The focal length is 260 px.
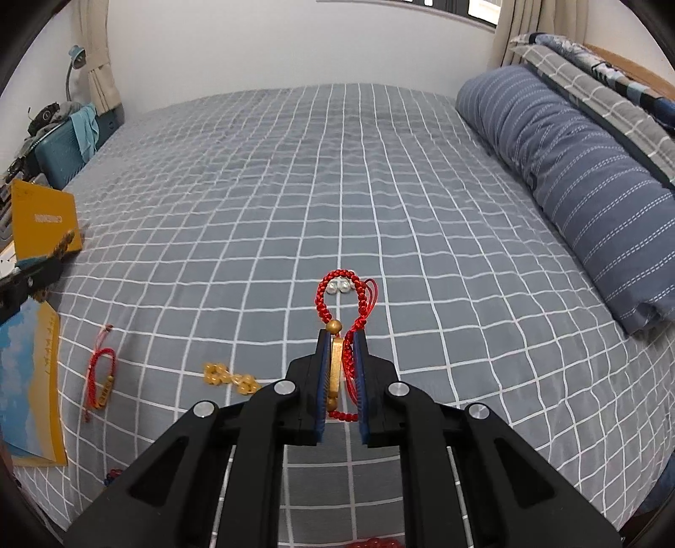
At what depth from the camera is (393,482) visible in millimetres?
152

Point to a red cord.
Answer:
(343, 291)

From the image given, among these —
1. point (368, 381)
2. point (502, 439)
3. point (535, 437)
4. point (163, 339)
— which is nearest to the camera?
point (502, 439)

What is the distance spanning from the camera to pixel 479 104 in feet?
1.861

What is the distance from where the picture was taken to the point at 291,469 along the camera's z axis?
0.157 metres

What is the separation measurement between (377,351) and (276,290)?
124 mm

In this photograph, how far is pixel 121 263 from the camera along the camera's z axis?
28.6cm

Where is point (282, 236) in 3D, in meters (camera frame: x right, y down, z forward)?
(-0.083, -0.051, 0.333)

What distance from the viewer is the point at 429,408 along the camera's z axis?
6.4 cm

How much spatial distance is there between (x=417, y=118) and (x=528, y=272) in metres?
0.609

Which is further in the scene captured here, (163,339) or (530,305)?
(530,305)

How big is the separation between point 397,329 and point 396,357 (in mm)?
29

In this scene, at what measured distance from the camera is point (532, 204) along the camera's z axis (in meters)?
0.443

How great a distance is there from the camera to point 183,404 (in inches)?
6.99

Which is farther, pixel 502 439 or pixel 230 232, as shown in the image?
pixel 230 232

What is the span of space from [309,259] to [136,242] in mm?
299

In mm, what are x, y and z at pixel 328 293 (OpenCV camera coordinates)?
(-18, 20, 272)

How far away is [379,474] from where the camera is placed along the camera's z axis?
0.516 ft
